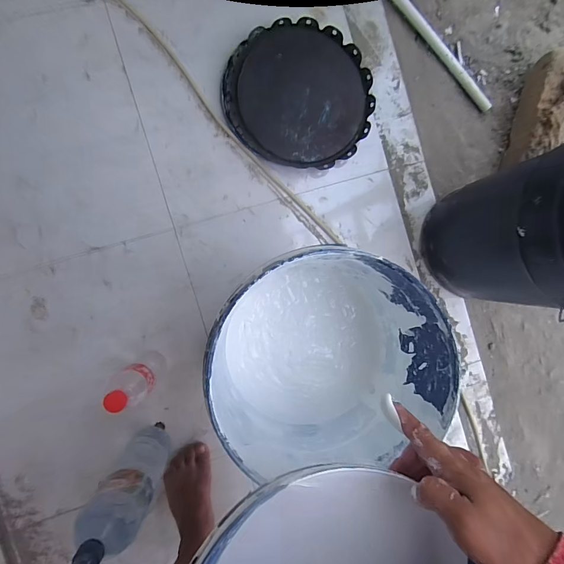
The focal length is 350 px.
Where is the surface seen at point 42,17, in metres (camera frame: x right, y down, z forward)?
(-0.478, -0.528, 0.696)

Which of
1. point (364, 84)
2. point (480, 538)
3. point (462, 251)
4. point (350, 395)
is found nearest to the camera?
point (480, 538)

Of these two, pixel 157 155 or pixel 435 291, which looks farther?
pixel 435 291

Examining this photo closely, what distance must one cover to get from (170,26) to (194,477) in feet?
3.033

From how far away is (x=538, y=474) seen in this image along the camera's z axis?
0.842 m

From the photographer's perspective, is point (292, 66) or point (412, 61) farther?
point (412, 61)

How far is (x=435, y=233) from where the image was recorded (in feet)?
2.501

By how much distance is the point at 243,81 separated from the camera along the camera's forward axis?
0.707 m

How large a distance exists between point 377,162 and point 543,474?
2.781 ft

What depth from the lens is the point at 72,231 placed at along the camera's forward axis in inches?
27.97

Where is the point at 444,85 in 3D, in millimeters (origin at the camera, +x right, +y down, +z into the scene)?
(378, -458, 813)

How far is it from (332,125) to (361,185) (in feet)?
0.467

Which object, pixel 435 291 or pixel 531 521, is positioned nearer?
pixel 531 521

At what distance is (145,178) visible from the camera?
2.372 ft

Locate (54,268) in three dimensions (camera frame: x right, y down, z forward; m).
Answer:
(-0.466, -0.028, 0.714)

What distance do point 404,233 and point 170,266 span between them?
0.520m

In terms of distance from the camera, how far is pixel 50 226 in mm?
703

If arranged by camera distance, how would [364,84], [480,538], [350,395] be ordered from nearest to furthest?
[480,538]
[350,395]
[364,84]

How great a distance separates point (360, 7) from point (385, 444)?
0.898 meters

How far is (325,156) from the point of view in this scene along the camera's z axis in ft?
2.435

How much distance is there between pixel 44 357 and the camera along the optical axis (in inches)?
27.33

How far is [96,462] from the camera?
2.235 feet

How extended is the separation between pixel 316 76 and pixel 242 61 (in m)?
0.154
